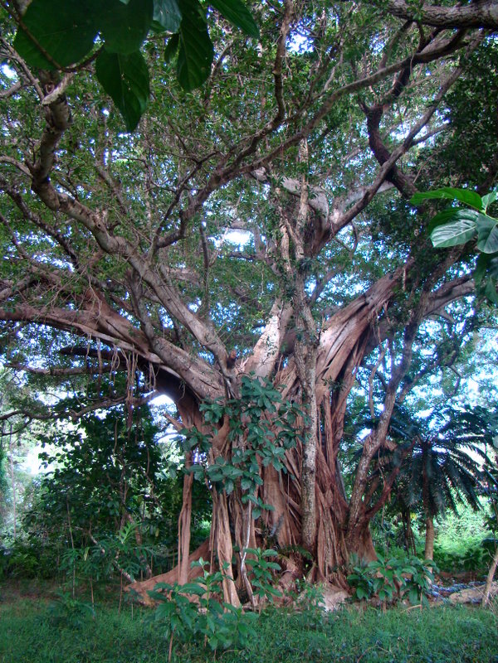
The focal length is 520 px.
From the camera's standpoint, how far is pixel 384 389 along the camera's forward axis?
7.88 m

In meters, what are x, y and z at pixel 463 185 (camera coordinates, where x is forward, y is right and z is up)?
(6.74, 2.80, 1.91)

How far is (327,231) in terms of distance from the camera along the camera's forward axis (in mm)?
7887

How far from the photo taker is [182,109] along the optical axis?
181 inches

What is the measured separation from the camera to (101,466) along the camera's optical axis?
688 cm

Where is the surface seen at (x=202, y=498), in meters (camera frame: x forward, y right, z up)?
(6.81, -0.61, -2.21)

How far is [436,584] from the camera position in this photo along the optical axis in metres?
6.59

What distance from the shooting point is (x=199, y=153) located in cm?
517

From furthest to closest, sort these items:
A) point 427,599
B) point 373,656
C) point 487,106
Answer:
point 487,106 > point 427,599 > point 373,656

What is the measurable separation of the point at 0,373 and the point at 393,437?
5.85 m

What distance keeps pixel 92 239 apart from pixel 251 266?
2.52 m

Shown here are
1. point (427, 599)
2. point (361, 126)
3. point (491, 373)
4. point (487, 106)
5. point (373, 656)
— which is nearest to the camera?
point (373, 656)

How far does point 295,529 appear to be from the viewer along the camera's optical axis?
6.11 m

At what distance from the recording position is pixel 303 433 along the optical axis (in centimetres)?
570

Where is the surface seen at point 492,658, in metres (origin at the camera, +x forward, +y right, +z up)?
(3.35, 1.58, -2.12)

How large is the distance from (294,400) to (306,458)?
3.11 feet

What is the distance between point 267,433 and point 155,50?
3758 mm

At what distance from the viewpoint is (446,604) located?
212 inches

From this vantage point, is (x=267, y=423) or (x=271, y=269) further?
(x=271, y=269)

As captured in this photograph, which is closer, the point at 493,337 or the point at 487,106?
the point at 487,106

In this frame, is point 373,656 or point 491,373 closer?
point 373,656

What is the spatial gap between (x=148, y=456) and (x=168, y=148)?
3.80 m

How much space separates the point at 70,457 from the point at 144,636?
3.54 metres
